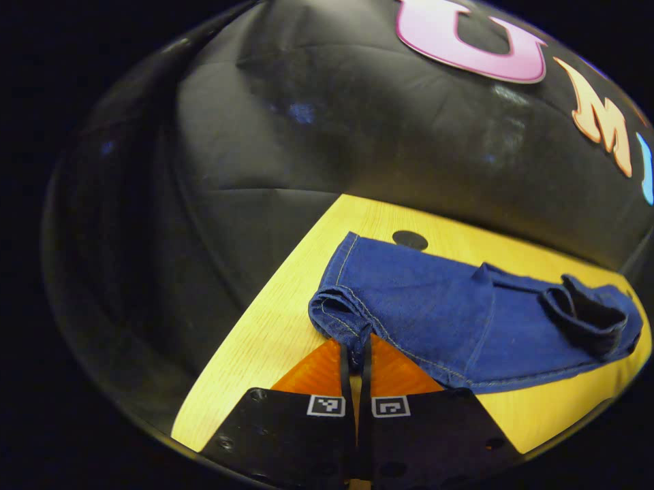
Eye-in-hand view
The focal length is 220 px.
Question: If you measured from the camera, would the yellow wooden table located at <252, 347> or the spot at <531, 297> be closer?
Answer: the yellow wooden table located at <252, 347>

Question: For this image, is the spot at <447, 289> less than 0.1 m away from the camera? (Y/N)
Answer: N

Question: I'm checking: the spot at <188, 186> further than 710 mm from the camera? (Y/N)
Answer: N

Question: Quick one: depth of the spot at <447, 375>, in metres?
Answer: 0.115 m

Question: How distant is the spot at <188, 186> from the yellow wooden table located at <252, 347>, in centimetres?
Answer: 44.1 cm

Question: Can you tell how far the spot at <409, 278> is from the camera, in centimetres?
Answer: 21.3 cm

